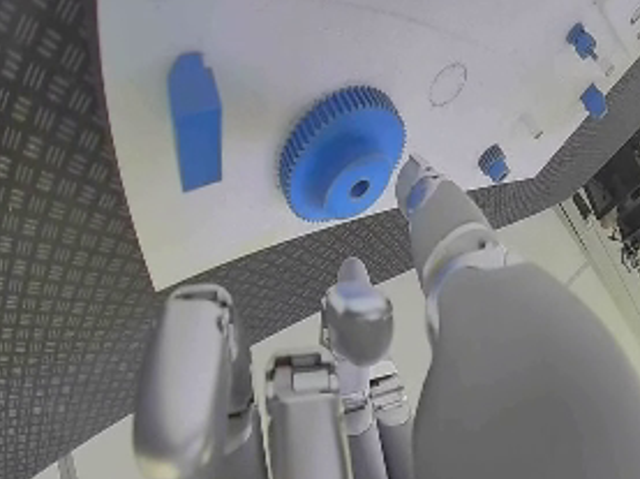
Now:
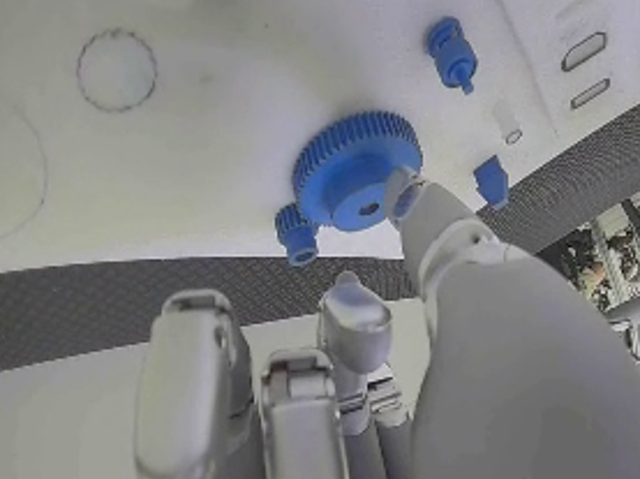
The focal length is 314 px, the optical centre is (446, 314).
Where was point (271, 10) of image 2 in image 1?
[512, 45]
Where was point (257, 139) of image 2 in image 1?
[486, 111]
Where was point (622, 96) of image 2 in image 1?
out of view
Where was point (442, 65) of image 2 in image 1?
[579, 50]
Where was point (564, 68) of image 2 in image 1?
[632, 22]
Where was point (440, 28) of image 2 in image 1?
[574, 31]
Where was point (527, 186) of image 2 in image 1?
[611, 96]
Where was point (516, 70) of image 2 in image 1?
[605, 33]
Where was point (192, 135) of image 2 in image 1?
[460, 114]
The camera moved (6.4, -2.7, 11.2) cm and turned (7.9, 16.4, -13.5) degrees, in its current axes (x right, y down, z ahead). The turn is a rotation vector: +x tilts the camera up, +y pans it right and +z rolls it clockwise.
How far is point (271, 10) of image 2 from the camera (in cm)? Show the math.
Same point in image 1: (512, 45)
Lens distortion: too large to triangulate
Depth by eye ≈ 6.3 cm
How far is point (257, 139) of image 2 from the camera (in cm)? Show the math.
Same point in image 1: (486, 111)
Lens distortion: too large to triangulate
Depth by eye ≈ 10.2 cm
